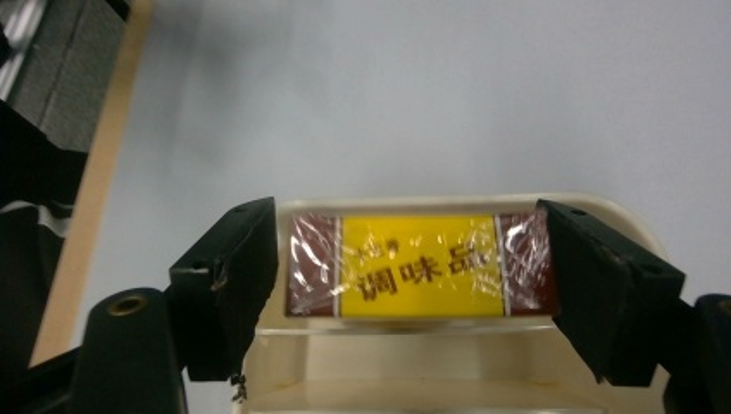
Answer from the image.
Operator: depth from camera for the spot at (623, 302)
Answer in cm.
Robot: 6.3
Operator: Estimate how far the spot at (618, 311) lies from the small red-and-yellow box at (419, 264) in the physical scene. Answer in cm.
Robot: 3.7
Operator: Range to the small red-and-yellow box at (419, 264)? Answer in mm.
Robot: 82
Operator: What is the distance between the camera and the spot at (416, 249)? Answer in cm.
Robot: 8.3
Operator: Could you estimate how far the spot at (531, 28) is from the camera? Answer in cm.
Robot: 26.0
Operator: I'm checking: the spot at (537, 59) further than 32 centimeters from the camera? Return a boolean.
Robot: False
